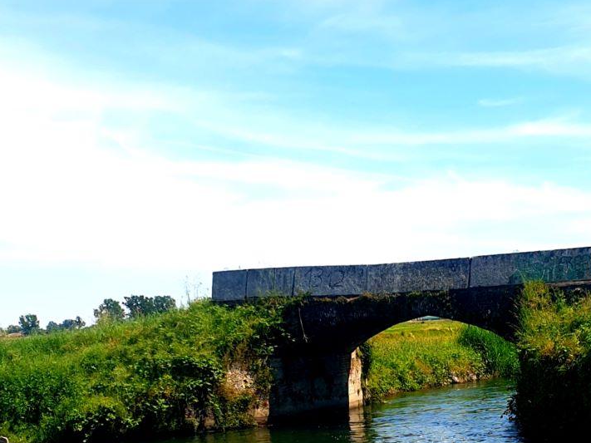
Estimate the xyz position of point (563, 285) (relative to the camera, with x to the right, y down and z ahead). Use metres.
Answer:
(8.15, 1.94, 25.98)

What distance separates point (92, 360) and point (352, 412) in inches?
414

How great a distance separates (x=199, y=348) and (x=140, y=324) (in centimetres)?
437

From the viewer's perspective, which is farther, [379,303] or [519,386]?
[379,303]

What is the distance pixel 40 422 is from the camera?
2841cm

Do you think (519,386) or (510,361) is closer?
(519,386)

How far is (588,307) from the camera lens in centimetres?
2487

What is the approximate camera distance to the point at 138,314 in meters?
35.6

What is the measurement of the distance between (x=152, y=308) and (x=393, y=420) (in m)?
12.6

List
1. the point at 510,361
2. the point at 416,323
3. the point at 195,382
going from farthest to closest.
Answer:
the point at 416,323, the point at 510,361, the point at 195,382

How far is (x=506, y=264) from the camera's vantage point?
27.4 metres

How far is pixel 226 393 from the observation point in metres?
30.1

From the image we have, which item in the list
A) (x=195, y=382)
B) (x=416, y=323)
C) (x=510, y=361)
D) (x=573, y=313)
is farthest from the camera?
(x=416, y=323)

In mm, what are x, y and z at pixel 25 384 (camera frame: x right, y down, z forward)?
(-9528, 5748, 29459)

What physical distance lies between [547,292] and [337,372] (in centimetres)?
1082

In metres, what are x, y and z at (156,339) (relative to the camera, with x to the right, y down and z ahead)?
(-5.16, 4.38, 31.15)

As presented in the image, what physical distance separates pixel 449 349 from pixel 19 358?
24958mm

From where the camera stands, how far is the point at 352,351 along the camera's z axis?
34374 mm

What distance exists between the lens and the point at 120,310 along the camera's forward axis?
37.3 m

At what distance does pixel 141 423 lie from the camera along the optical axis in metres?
28.3

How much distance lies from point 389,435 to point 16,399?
506 inches

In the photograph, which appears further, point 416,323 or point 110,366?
point 416,323

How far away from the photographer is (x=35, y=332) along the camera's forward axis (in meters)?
44.0
